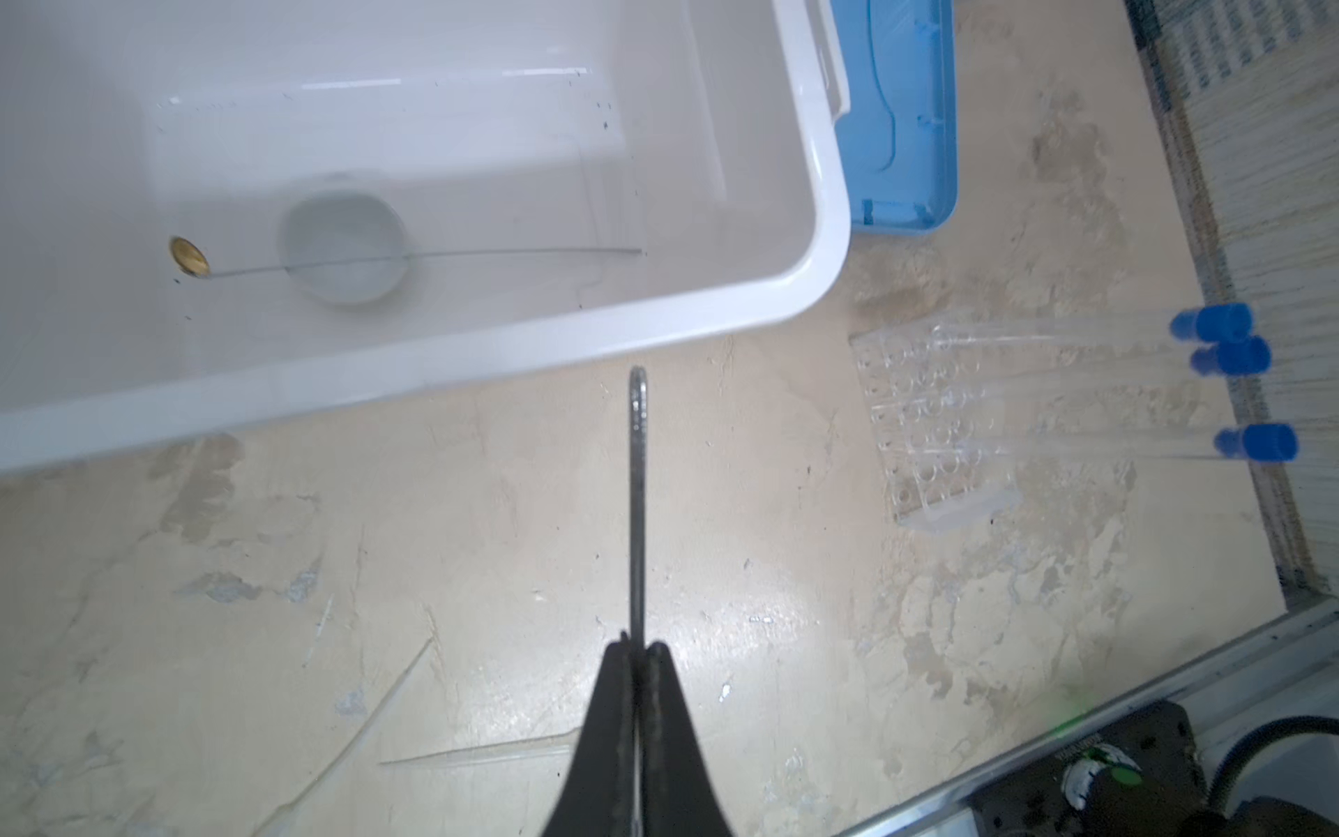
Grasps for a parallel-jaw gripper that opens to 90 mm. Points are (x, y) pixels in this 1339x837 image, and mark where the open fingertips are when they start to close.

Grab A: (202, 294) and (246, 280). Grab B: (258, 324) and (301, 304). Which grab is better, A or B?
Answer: A

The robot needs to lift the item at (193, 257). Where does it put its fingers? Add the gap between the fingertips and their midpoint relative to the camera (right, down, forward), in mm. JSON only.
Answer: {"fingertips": [[197, 238], [242, 312]], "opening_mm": 46, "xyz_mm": [-239, -68, 265]}

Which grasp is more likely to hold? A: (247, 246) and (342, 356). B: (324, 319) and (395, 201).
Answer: B

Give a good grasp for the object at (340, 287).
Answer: [[296, 308], [409, 203]]

